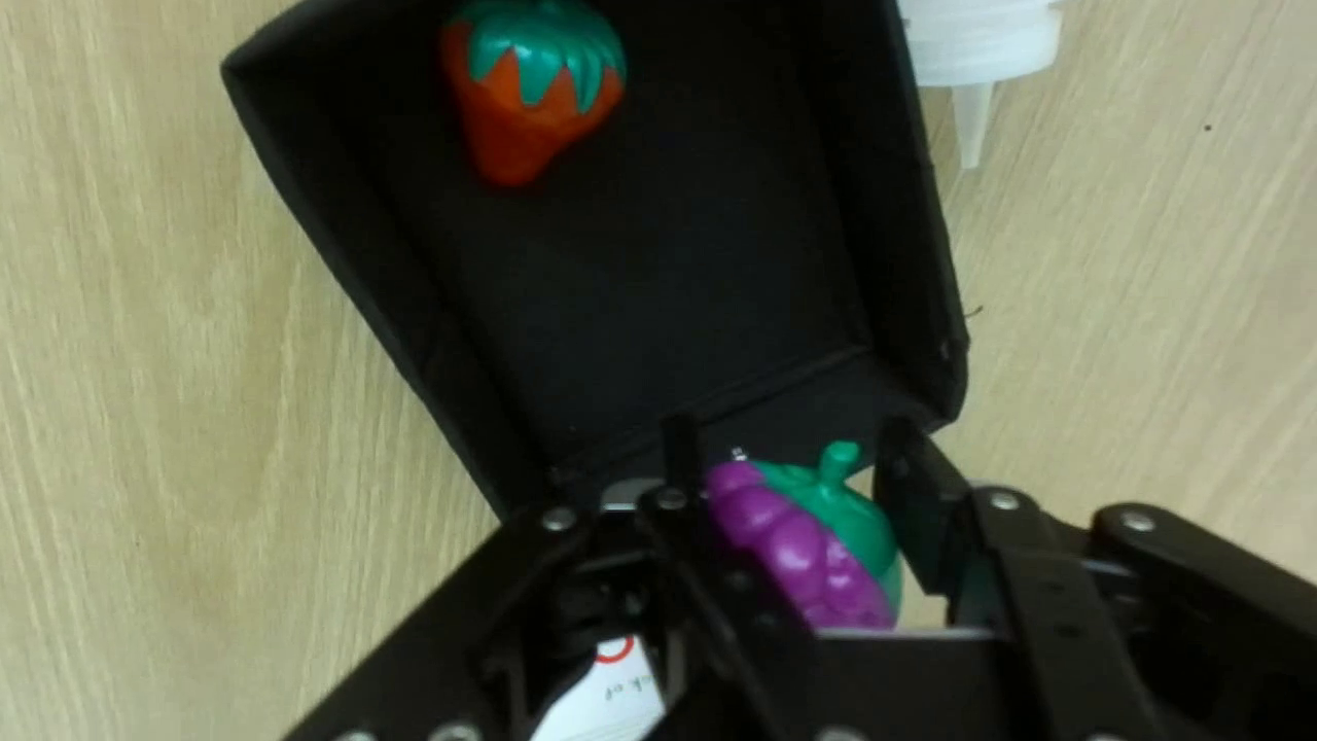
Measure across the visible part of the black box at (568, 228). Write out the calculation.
Physical size ≈ 14.8 cm
Endpoints: (336, 275), (928, 158)
Size in the image = √((928 - 336)² + (275 - 158)²) = 603 px
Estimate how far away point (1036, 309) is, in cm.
29.3
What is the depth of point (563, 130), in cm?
18.9
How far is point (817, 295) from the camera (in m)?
0.266
